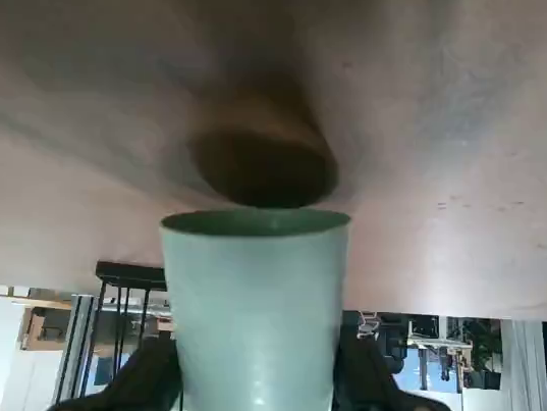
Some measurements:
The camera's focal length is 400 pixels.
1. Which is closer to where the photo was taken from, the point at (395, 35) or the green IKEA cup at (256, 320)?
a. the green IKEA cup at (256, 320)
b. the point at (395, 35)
b.
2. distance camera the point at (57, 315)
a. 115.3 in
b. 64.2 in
a.
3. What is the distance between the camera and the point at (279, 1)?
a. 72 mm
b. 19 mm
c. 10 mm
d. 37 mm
a.
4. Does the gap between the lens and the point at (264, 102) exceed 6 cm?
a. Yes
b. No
a.
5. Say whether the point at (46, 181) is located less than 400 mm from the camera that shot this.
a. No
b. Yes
b.
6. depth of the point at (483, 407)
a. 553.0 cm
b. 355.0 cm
a.
